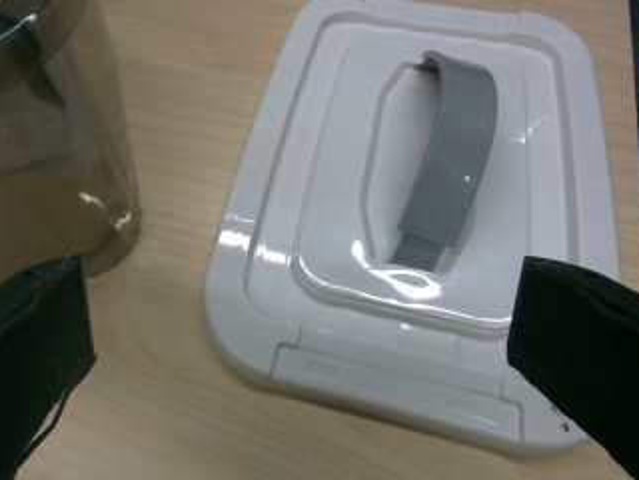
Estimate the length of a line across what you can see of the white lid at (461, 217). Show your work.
Real span ~ 17.2 cm
Endpoints: (241, 168), (617, 253)
Span in the image = sqrt((617 - 241)**2 + (253 - 168)**2) = 385 px
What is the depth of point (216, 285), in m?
0.18
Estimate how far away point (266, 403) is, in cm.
17.2
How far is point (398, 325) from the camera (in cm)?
17.8
